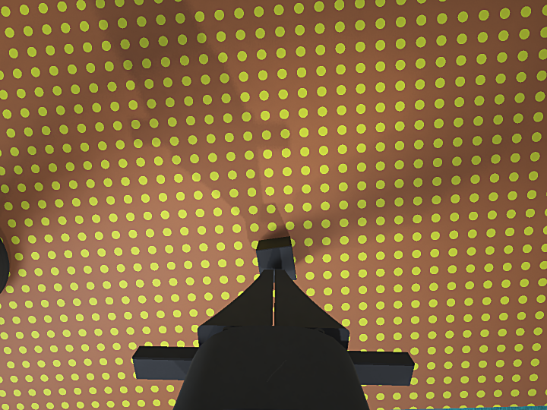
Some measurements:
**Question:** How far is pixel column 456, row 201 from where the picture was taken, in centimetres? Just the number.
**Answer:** 17.7

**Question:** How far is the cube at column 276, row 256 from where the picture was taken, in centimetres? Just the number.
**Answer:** 15.9

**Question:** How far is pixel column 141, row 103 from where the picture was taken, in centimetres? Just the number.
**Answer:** 17.3

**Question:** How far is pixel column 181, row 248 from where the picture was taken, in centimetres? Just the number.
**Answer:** 18.7

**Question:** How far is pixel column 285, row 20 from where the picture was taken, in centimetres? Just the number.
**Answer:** 16.3

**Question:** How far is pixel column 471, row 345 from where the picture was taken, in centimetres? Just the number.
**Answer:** 19.2

